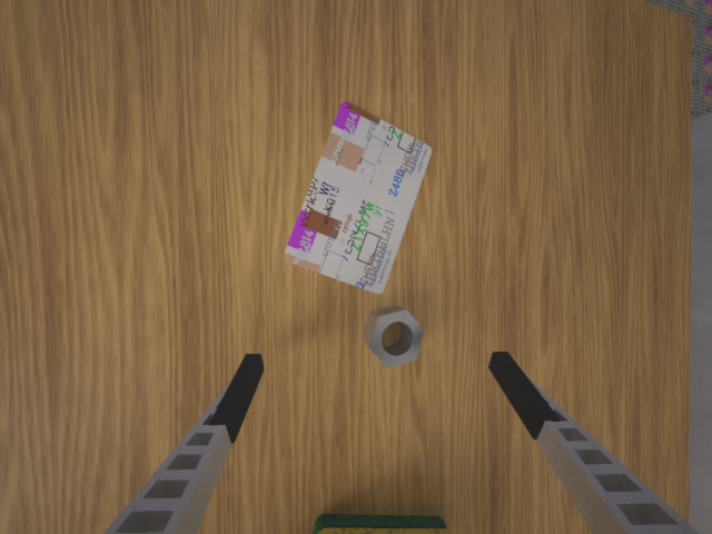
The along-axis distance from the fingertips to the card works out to 5 centimeters.
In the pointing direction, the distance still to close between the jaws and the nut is 2 centimeters.
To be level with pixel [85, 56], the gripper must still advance 4 centimeters.
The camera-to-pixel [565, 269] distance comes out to 17 centimeters.
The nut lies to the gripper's right.
